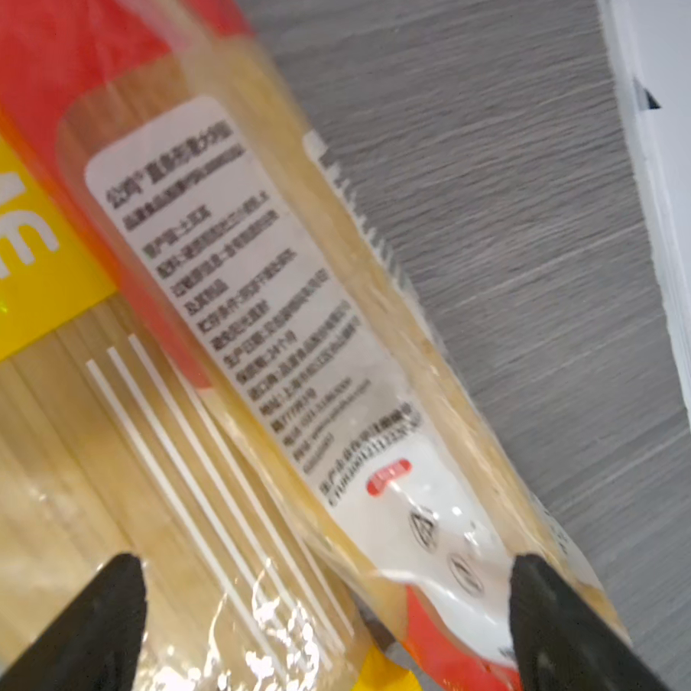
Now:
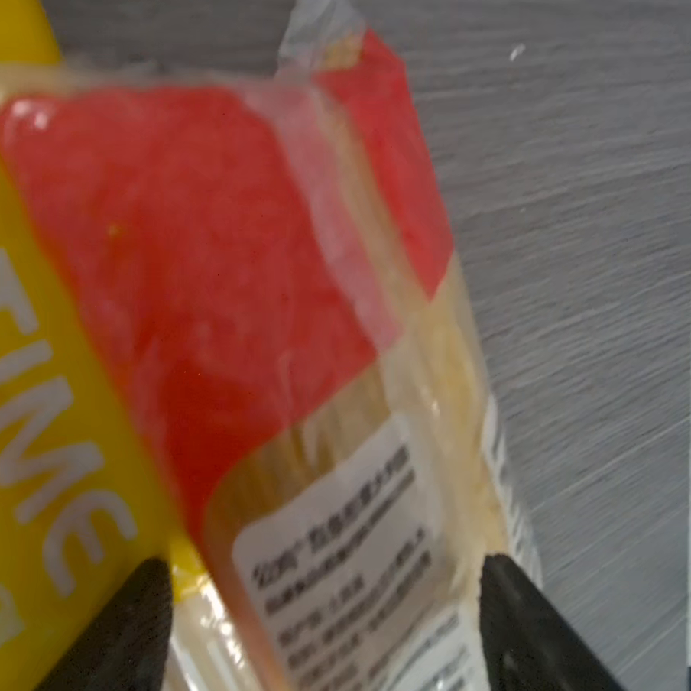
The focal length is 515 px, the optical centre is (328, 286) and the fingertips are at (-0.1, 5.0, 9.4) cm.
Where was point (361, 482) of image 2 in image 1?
[185, 135]
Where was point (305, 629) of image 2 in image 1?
[164, 244]
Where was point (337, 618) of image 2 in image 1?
[191, 238]
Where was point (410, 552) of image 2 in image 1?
[256, 206]
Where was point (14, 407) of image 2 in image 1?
out of view
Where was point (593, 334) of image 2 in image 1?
[500, 140]
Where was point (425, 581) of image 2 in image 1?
[276, 228]
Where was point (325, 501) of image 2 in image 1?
[153, 143]
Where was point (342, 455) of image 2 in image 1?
[159, 110]
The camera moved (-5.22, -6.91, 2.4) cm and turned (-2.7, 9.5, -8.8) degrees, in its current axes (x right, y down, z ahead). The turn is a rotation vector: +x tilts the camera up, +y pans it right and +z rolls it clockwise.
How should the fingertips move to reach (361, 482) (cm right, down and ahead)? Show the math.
In image 1: (185, 135)
Lens distortion: small
Corrected for the turn = (185, 135) rotated by (2.7, -9.5, 8.8) degrees = (114, 70)
Shift in y = 70 - 482 = -412 px
Pixels from centre = 70 - 286 = -216 px
Depth = (focal length × move down - pixels from centre × move ahead) / shift = (515 × (-6.91) - (-216) × 2.4) / (-412) = (-3558.65 - (-518.4)) / (-412) = -3040.25 / (-412) = 7.4 cm
Right of the camera ≈ 0.5 cm
Down from the camera ≈ 2.6 cm
Offset = (right, down, depth) - fingertips = (0.5, 2.6, 7.4) - (-0.1, 5.0, 9.4) = (0.6, -2.4, -2.0) cm
If I closed now, would that point be between the fingertips? no
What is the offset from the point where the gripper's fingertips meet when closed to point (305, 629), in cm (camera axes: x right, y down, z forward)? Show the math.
In image 1: (164, 244)
Lens distortion: small
Corrected for the turn = (164, 244) rotated by (2.7, -9.5, 8.8) degrees = (74, 182)
Shift in y = 182 - 629 = -447 px
Pixels from centre = 182 - 286 = -104 px
Depth = (focal length × move down - pixels from centre × move ahead) / shift = (515 × (-6.91) - (-104) × 2.4) / (-447) = (-3558.65 - (-249.6)) / (-447) = -3309.05 / (-447) = 7.4 cm
Right of the camera ≈ -0.3 cm
Down from the camera ≈ 4.6 cm
Offset = (right, down, depth) - fingertips = (-0.3, 4.6, 7.4) - (-0.1, 5.0, 9.4) = (-0.2, -0.4, -2.0) cm
If I closed now, would that point be between the fingertips? maybe
